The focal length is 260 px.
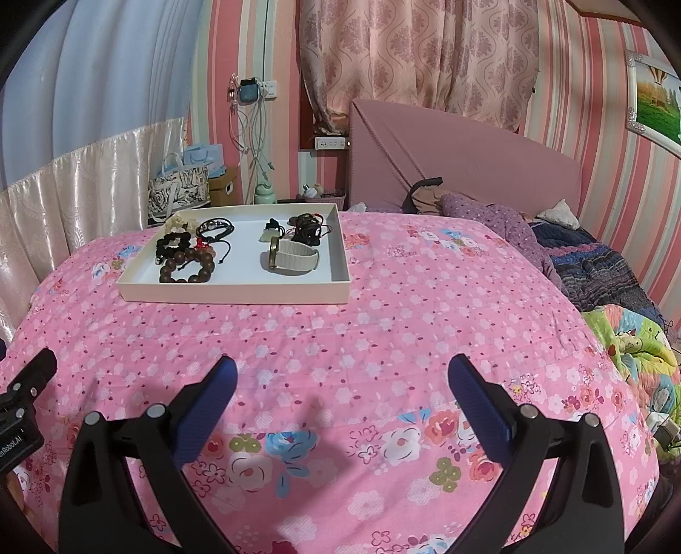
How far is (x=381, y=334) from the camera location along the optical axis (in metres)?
0.276

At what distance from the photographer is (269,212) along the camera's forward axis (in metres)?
0.473

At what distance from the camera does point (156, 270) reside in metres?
0.343

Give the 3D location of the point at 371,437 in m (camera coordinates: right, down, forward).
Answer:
(0.024, 0.128, 0.184)

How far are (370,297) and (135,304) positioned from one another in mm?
325

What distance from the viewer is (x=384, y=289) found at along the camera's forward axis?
0.335 m

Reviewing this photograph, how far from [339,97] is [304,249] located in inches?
40.39

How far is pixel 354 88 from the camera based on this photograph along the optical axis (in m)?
0.977

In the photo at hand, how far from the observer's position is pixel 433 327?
284 millimetres

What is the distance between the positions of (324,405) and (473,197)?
55.71 inches

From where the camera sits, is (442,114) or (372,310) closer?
(372,310)

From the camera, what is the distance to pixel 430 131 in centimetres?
108.9

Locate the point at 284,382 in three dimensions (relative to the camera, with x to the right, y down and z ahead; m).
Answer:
(-0.052, 0.094, 0.224)

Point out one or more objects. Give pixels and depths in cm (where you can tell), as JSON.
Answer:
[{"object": "brown wooden bead bracelet", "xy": [187, 269]}, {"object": "pink headboard", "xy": [460, 157], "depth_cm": 116.2}, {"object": "white strap", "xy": [293, 260], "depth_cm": 33.2}, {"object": "shallow white tray", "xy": [234, 294], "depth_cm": 29.0}]

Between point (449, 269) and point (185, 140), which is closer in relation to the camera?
point (449, 269)

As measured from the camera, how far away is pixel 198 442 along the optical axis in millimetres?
61

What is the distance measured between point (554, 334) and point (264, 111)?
1.287 meters

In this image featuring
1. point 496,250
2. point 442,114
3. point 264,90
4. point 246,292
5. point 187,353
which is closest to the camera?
point 187,353
